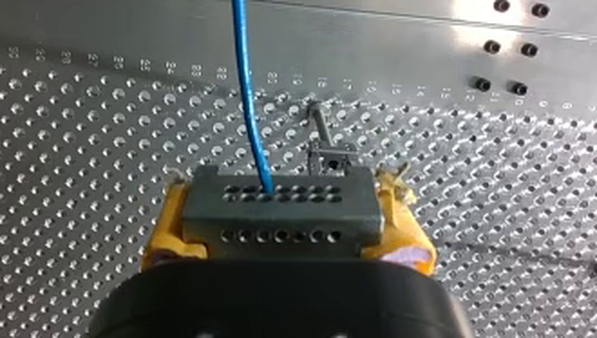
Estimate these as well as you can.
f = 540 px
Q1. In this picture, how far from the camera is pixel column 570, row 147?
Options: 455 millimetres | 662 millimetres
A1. 455 millimetres

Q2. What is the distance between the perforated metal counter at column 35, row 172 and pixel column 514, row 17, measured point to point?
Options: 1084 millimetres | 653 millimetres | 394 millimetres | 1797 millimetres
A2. 394 millimetres

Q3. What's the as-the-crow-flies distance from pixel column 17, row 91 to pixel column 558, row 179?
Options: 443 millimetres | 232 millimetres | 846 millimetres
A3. 443 millimetres

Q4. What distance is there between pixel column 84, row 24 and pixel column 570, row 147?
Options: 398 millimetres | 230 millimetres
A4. 398 millimetres

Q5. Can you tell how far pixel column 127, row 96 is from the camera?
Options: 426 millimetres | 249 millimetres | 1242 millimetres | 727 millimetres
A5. 426 millimetres

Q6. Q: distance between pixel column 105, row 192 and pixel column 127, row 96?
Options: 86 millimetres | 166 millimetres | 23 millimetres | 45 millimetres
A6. 86 millimetres

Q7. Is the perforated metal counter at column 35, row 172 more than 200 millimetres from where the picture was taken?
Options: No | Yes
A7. Yes

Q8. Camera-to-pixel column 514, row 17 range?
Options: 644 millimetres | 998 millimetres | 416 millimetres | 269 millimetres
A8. 416 millimetres

